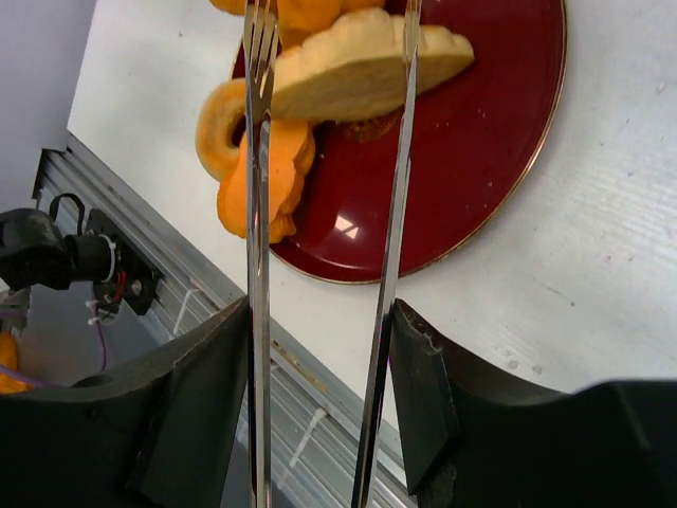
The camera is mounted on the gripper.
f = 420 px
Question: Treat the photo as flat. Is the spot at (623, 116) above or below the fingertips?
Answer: above

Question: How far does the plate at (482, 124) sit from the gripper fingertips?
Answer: 20.6 cm

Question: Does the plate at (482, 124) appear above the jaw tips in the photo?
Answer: yes

